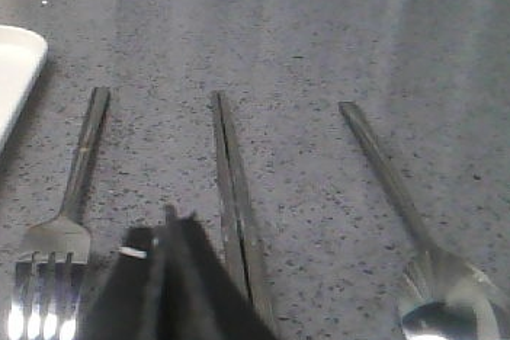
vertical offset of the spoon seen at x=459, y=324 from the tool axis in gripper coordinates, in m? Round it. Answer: The gripper's vertical error to the spoon seen at x=459, y=324, expressed in its own frame, is 0.08 m down.
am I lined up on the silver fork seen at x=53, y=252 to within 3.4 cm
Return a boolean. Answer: false
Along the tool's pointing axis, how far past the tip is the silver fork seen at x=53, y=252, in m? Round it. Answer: 0.11 m along the approach axis.
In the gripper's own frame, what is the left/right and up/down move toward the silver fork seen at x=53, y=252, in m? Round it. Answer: Move 0.04 m to the left and 0.07 m down.
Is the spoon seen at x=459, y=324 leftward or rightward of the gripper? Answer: My answer: right.
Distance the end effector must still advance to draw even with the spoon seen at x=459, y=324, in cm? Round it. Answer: 9 cm ahead.
